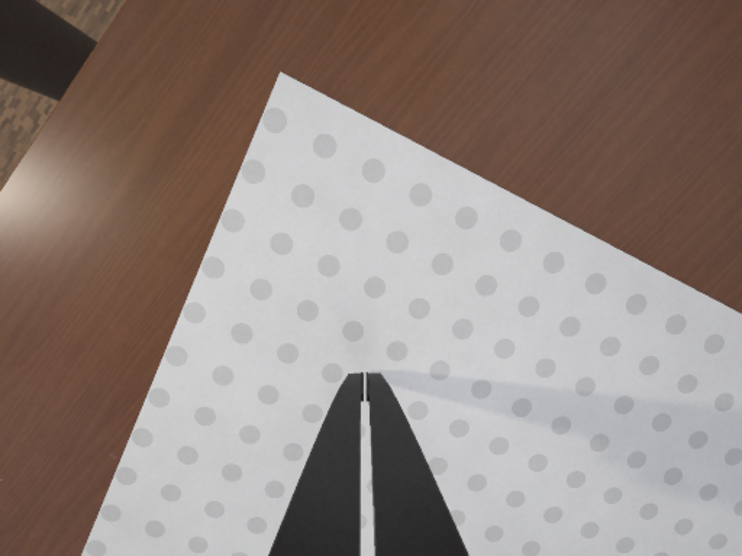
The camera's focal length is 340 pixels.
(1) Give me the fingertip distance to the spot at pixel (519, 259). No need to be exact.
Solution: It's 9 centimeters.
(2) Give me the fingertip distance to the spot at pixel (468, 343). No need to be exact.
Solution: It's 5 centimeters.
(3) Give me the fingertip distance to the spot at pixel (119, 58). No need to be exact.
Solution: It's 17 centimeters.
